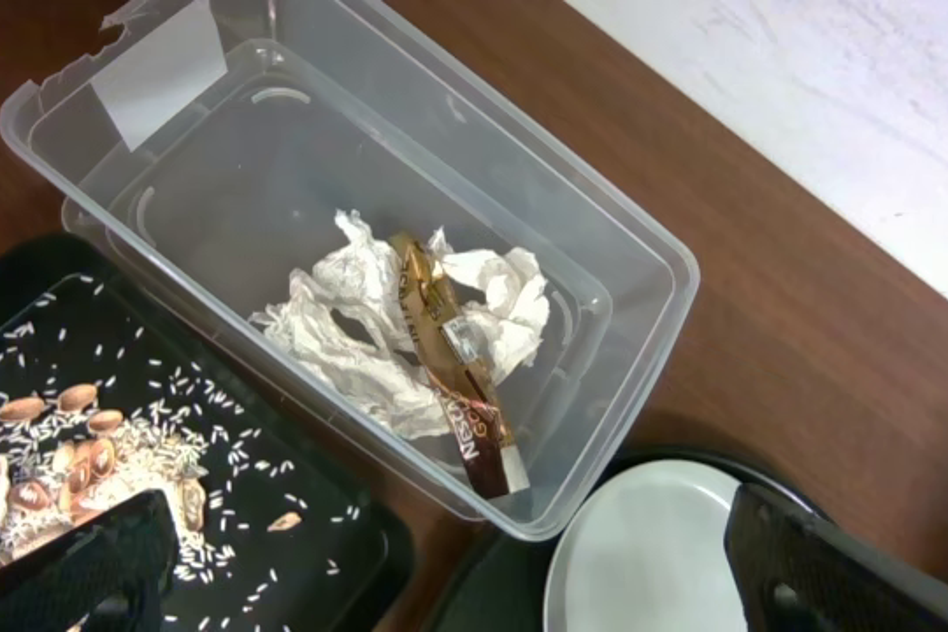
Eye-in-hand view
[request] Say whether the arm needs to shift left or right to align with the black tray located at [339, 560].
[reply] left
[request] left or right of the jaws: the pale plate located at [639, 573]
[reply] right
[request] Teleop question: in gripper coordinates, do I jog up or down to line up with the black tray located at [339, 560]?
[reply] down
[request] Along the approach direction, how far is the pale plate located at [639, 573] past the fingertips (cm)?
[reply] around 18.6 centimetres
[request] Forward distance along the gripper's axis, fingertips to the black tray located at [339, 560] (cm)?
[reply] around 16.1 centimetres
